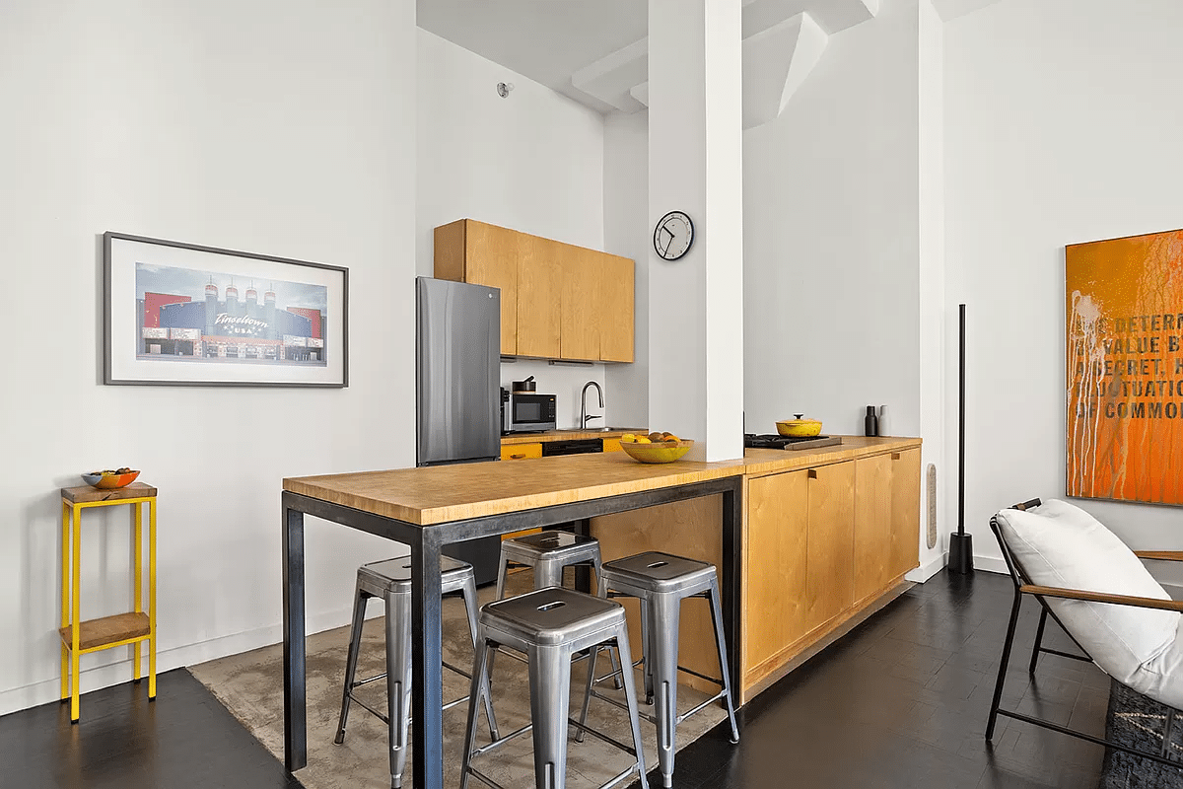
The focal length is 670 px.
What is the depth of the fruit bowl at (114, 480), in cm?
265.4
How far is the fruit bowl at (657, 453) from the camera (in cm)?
259.6
